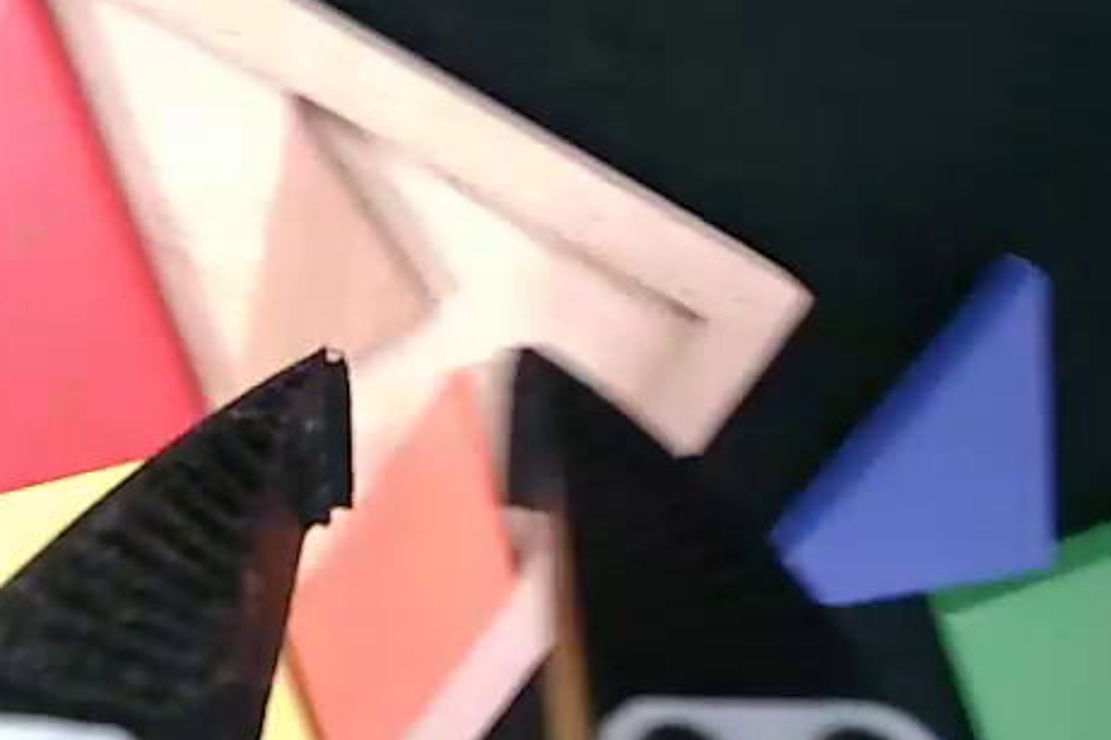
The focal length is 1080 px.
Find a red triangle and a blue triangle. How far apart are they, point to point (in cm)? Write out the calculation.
Red triangle: at (13, 357), depth ≈ 15.1 cm
Blue triangle: at (933, 500), depth ≈ 15.6 cm
Gap in the image plane ≈ 13.1 cm
Depth gap = 15.6 − 15.1 = 0.5 cm
Straight-line distance = √(gap in the image plane² + depth gap²) = √(13.1² + 0.5²) = 13.1 cm
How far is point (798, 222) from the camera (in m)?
0.15
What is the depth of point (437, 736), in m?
0.17
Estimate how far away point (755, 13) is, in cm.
14.3
